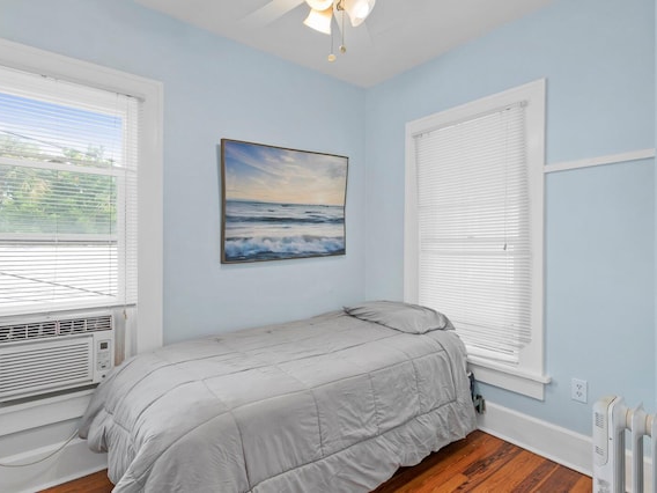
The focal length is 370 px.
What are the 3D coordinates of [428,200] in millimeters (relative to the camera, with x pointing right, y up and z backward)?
(785, 358, -2913)

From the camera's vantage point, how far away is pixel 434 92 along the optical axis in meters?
2.82

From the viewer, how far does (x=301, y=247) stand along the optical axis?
117 inches

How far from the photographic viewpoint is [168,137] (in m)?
2.34

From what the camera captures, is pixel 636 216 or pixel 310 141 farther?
pixel 310 141

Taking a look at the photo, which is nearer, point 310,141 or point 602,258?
point 602,258

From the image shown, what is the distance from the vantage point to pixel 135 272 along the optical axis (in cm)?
225

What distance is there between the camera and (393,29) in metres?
2.43

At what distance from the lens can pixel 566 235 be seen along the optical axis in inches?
83.6

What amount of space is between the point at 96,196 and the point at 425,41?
232 cm

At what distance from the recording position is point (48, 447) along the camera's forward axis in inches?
78.1

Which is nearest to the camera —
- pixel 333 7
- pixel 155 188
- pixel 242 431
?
pixel 242 431

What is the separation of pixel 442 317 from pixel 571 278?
0.84m

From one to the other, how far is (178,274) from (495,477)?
218cm

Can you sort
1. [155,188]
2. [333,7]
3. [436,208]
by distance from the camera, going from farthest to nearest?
[436,208], [155,188], [333,7]

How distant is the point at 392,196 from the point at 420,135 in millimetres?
533

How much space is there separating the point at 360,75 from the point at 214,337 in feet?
7.75

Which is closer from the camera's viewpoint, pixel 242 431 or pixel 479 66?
pixel 242 431

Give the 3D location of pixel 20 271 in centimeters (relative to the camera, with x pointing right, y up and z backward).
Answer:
(-156, -13, -194)

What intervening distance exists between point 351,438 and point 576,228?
65.6 inches

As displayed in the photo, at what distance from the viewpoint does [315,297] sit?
10.1ft

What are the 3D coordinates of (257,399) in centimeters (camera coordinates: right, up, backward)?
(-28, -61, -151)

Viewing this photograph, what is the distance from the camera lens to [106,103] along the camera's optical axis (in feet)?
7.12
